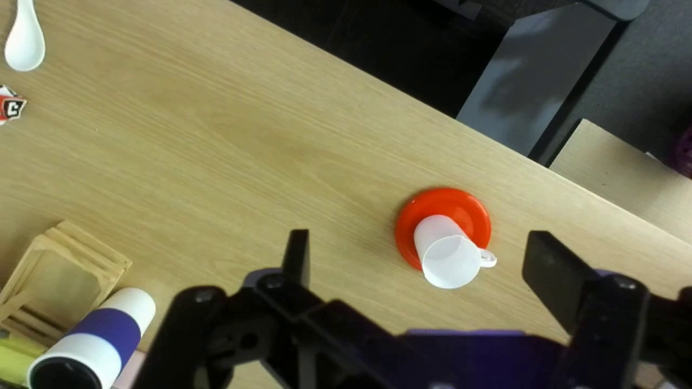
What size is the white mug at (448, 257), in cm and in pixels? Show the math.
Actual size ≈ 9.7 cm
Opposite edges: (415, 229), (473, 278)
Size in pixels = √((473 − 415)² + (278 − 229)²) = 76 px
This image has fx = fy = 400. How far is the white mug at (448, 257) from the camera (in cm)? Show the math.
Distance from the camera = focal length × actual size / size in pixels = 400 × 9.7 / 76 = 51.1 cm
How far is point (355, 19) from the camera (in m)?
1.133
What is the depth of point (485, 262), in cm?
49.7
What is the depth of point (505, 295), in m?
0.606
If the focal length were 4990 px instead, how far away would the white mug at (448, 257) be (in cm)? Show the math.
Distance from the camera = focal length × actual size / size in pixels = 4990 × 9.7 / 76 = 636.9 cm
